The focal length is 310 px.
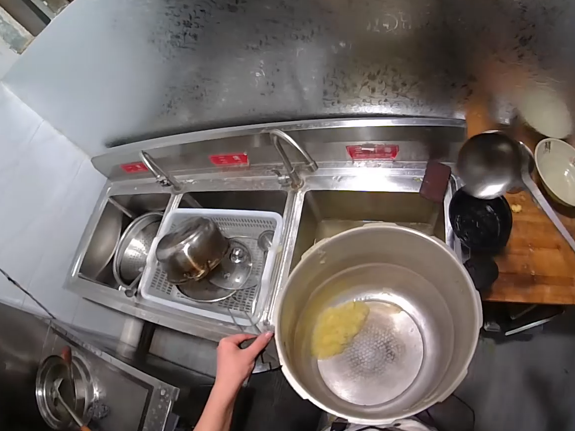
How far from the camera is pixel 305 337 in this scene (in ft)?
2.06

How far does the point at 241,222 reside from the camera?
3.134 ft

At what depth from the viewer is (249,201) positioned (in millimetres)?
952

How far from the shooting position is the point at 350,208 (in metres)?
0.92

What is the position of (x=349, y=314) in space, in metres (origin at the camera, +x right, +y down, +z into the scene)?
(0.148, 0.223, 0.669)

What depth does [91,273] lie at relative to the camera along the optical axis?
127.1 centimetres

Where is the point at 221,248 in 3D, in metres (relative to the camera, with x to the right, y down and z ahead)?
(-0.197, 0.101, 0.905)

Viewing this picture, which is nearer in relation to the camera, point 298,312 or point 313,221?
point 298,312

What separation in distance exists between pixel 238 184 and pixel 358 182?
15.18 inches

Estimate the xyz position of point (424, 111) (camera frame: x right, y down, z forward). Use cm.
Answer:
(35.8, -26.3, 69.4)

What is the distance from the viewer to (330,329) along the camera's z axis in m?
0.65

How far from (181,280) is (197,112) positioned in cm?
55.1

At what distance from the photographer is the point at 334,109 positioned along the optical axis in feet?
2.56

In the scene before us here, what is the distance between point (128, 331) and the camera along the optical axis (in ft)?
4.71

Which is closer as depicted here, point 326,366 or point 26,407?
point 326,366

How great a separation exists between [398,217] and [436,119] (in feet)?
1.10

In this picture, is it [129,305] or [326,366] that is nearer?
[326,366]

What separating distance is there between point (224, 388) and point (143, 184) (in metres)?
1.00

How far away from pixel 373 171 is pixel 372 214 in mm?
150

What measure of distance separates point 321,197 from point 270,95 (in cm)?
34.0

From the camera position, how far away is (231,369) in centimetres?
41.1
